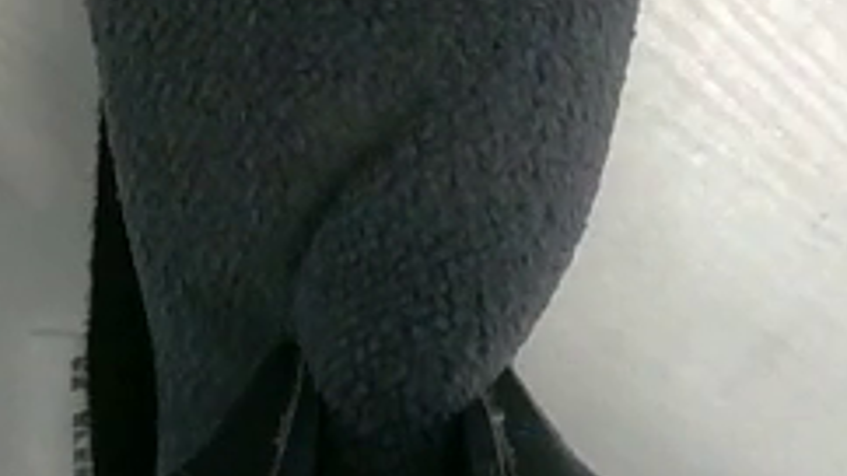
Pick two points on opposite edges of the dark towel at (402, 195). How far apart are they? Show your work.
Real size ≈ 4.8 cm
Opposite edges: (119, 201), (591, 192)
Apparent size = sqrt((591 - 119)^2 + (201 - 192)^2) = 472 px
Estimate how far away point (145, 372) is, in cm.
16.5
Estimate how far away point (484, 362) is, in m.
0.13
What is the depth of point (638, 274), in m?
0.18
